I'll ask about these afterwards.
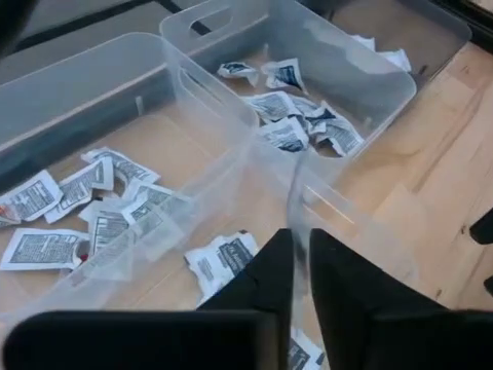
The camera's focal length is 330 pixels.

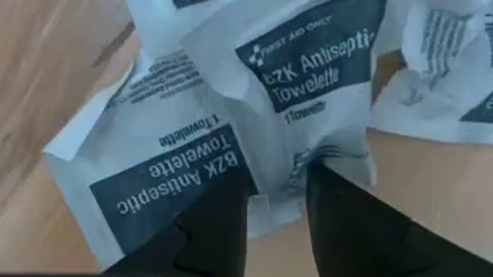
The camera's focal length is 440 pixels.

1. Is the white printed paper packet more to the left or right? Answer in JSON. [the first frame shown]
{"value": "left"}
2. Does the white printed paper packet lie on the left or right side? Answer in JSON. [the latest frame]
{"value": "left"}
